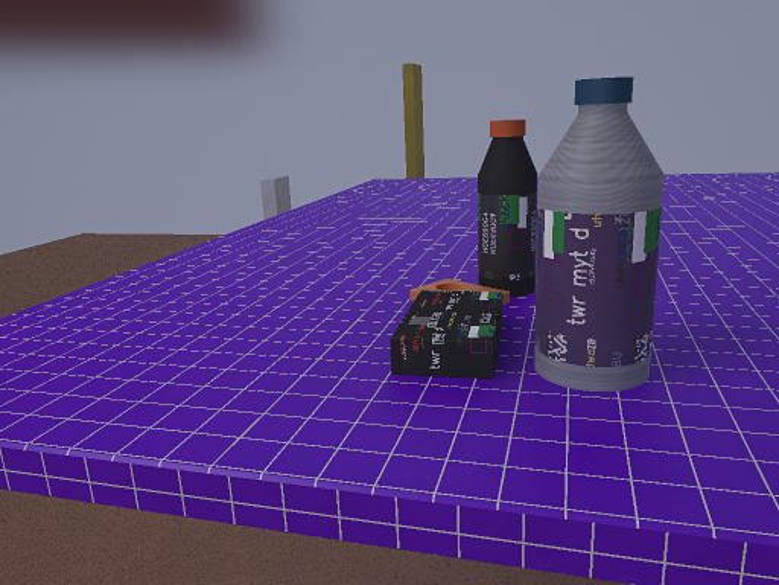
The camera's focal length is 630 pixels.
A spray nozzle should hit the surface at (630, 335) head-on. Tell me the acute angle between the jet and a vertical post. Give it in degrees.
90 degrees.

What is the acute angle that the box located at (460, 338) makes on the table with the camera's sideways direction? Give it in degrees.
77 degrees.

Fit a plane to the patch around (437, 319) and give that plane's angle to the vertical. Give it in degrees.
90 degrees.

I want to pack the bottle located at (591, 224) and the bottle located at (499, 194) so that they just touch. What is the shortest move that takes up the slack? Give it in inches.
4.9in.

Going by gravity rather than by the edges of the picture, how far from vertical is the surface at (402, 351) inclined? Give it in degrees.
0 degrees.

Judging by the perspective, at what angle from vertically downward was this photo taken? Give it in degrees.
74 degrees.

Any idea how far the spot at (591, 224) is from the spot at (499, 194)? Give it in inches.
7.6in.

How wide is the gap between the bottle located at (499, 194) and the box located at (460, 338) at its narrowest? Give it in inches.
2.7in.

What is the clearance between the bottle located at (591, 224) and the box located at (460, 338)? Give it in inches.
0.9in.

